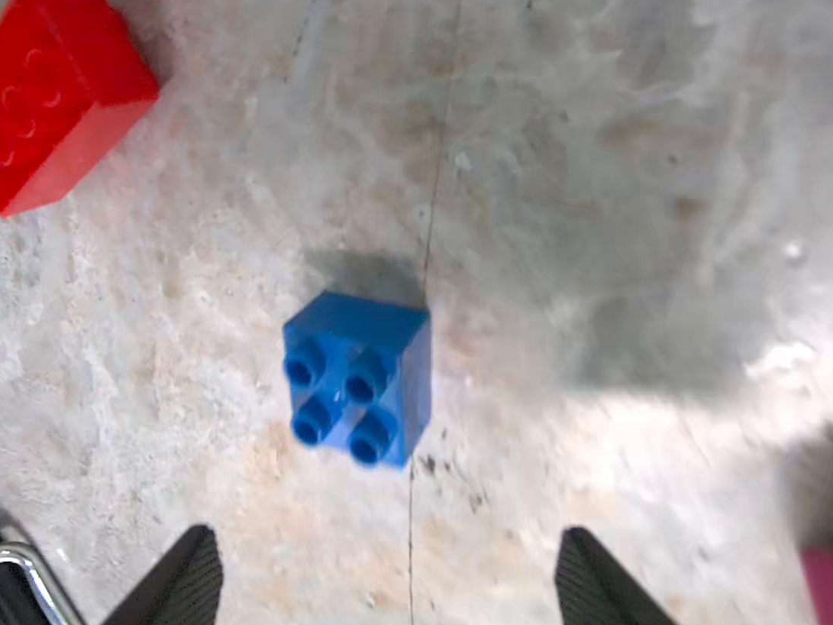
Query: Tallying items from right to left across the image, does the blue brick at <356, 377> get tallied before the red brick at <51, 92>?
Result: yes
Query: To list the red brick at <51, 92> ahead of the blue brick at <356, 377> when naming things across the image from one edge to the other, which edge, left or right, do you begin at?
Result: left
